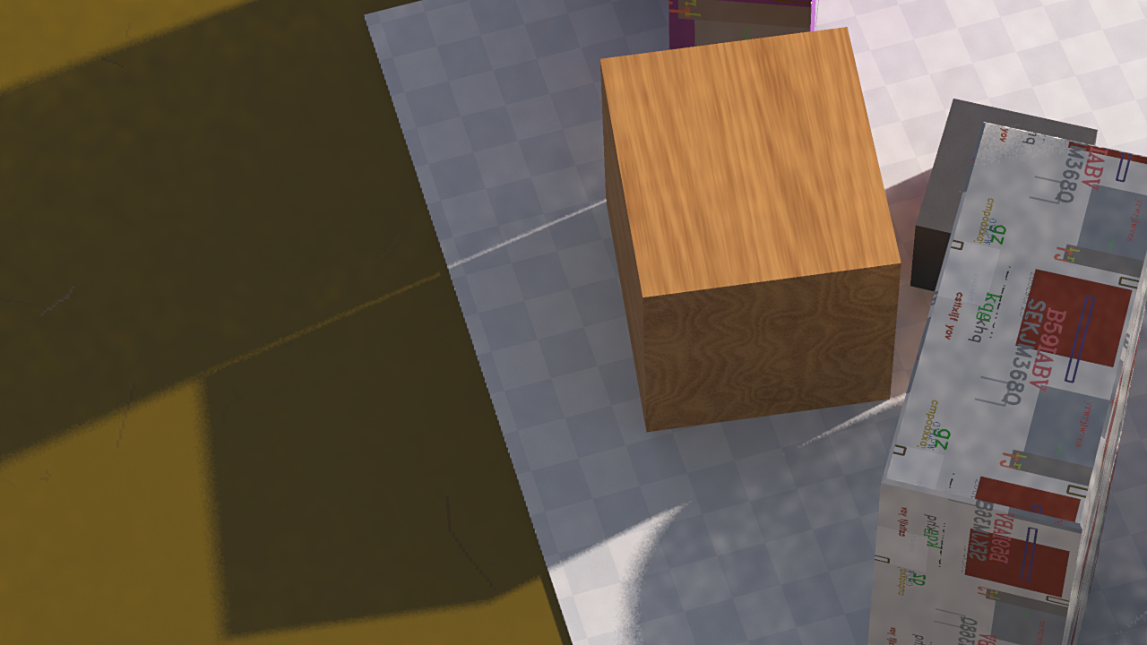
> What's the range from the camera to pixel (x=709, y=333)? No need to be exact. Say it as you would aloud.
eighty-eight centimetres
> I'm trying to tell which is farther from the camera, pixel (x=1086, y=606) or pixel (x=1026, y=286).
pixel (x=1086, y=606)
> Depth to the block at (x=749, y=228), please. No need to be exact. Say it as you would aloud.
eighty-seven centimetres
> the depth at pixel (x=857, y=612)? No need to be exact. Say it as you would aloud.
eighty-eight centimetres
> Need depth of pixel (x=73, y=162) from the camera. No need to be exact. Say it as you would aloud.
ninety-seven centimetres
